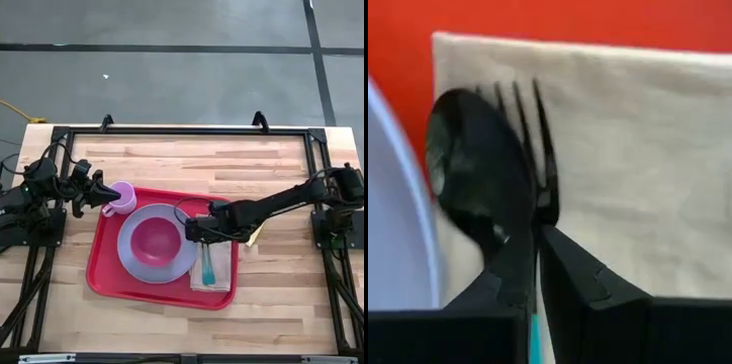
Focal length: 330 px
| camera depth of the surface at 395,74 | 13.6 cm |
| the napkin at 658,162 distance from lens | 12.7 cm |
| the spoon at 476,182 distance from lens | 12.8 cm |
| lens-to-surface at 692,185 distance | 12.7 cm |
